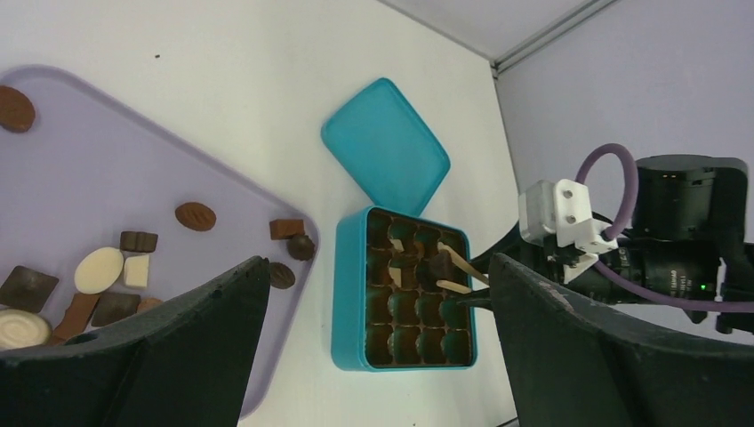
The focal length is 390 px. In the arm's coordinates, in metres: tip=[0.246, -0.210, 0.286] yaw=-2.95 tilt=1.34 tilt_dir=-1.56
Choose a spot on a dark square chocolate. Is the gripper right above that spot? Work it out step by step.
Dark square chocolate: at (27, 288)
Where the gripper would land: (191, 327)
Gap right in the picture ≈ -0.116 m
Gap up in the picture ≈ 0.016 m
Picture right, in the arm's axes = (cos(yaw), sin(yaw)) = (cos(-2.95), sin(-2.95)) = (-0.982, -0.190)
Picture up, in the arm's axes = (-sin(yaw), cos(yaw)) = (0.190, -0.982)
Move = gap right × picture right + gap up × picture up = -0.116 × (-0.982, -0.190) + 0.016 × (0.190, -0.982) = (0.117, 0.006) m
Goal = tip + move = (0.246, -0.210) + (0.117, 0.006) = (0.363, -0.204) m
Length of the move = √(0.117² + 0.006²) = 0.117 m
Lined up (within 0.02 m)? 0.117 ≥ 0.02, so no
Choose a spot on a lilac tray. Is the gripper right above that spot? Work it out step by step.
Lilac tray: at (100, 173)
Where the gripper would land: (191, 327)
Gap right in the picture ≈ -0.096 m
Gap up in the picture ≈ 0.123 m
Picture right, in the arm's axes = (cos(yaw), sin(yaw)) = (cos(-2.95), sin(-2.95)) = (-0.982, -0.190)
Picture up, in the arm's axes = (-sin(yaw), cos(yaw)) = (0.190, -0.982)
Move = gap right × picture right + gap up × picture up = -0.096 × (-0.982, -0.190) + 0.123 × (0.190, -0.982) = (0.118, -0.103) m
Goal = tip + move = (0.246, -0.210) + (0.118, -0.103) = (0.364, -0.313) m
Length of the move = √(0.118² + (-0.103)²) = 0.157 m
Lined up (within 0.02 m)? 0.157 ≥ 0.02, so no
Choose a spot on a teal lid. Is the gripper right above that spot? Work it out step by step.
Teal lid: at (378, 137)
Where the gripper would land: (191, 327)
Gap right in the picture ≈ 0.204 m
Gap up in the picture ≈ 0.281 m
Picture right, in the arm's axes = (cos(yaw), sin(yaw)) = (cos(-2.95), sin(-2.95)) = (-0.982, -0.190)
Picture up, in the arm's axes = (-sin(yaw), cos(yaw)) = (0.190, -0.982)
Move = gap right × picture right + gap up × picture up = 0.204 × (-0.982, -0.190) + 0.281 × (0.190, -0.982) = (-0.147, -0.315) m
Goal = tip + move = (0.246, -0.210) + (-0.147, -0.315) = (0.099, -0.525) m
Length of the move = √((-0.147)² + (-0.315)²) = 0.348 m
Lined up (within 0.02 m)? 0.348 ≥ 0.02, so no
